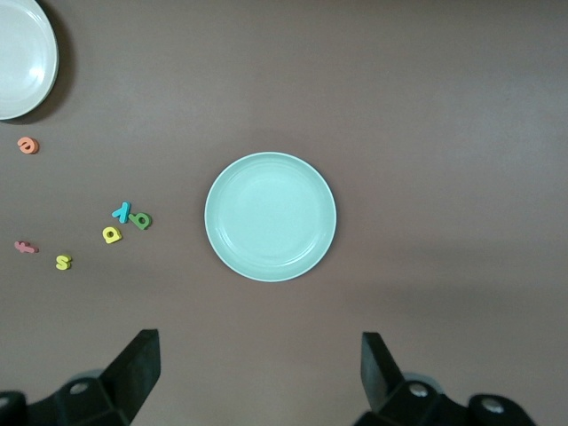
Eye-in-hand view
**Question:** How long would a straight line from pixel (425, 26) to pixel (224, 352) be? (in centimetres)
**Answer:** 59.9 cm

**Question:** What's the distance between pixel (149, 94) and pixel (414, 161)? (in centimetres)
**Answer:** 41.6 cm

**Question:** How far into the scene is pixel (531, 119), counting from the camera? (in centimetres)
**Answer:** 50.2 cm

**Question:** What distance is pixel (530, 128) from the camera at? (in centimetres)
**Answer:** 50.4 cm

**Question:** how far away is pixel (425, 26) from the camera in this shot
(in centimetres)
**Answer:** 49.0 cm

